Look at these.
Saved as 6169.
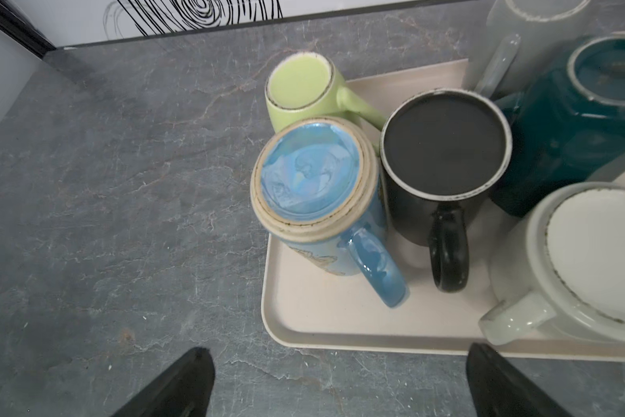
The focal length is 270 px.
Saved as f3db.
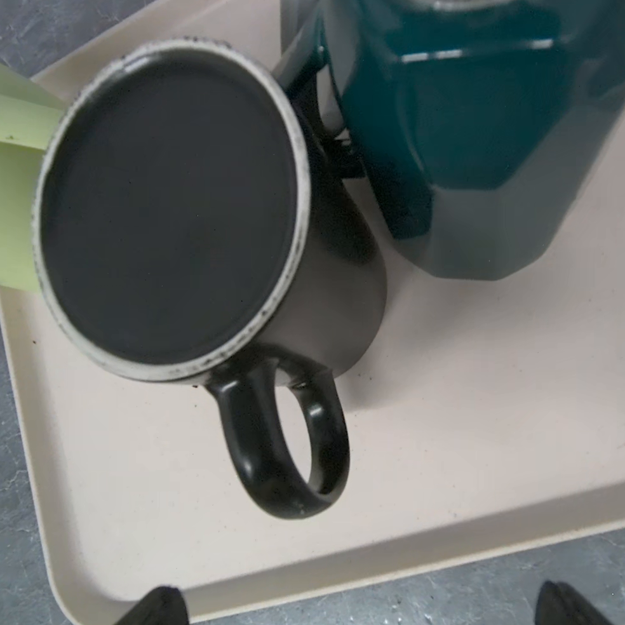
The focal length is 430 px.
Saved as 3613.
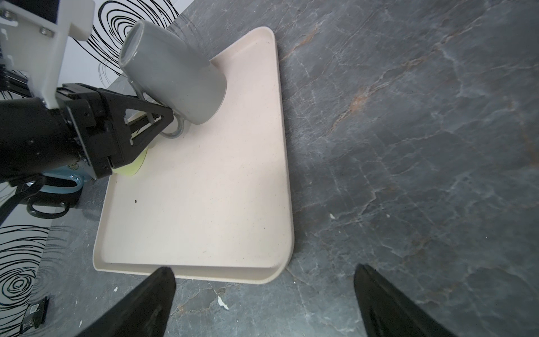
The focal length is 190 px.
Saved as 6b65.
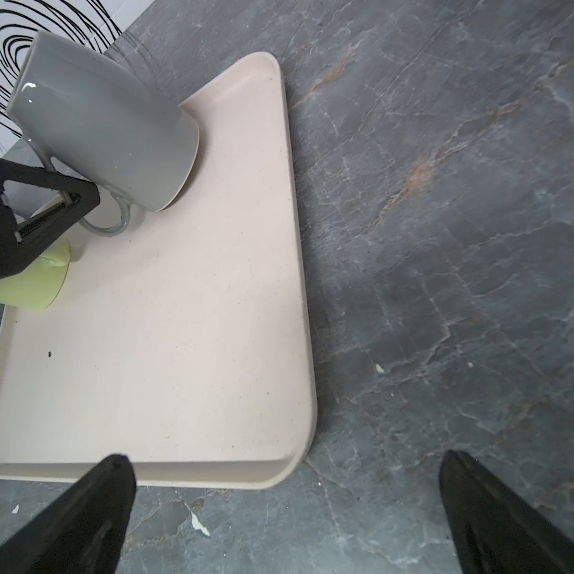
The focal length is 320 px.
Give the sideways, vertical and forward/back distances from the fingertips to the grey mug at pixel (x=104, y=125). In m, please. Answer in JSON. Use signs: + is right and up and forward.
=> {"right_m": -0.121, "up_m": 0.082, "forward_m": 0.168}
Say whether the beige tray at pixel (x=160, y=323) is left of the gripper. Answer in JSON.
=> {"value": true}
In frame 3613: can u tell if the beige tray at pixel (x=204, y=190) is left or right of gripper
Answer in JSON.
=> {"value": "left"}
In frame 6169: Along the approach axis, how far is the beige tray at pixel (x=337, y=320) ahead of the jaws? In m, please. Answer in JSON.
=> {"value_m": 0.108}
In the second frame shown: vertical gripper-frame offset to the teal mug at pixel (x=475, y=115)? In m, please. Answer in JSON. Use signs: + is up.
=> {"up_m": 0.091}
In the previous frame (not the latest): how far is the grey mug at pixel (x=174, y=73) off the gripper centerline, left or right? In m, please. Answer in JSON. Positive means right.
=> {"right_m": -0.104}
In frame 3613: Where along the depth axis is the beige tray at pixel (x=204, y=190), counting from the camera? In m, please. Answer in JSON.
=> {"value_m": 0.235}
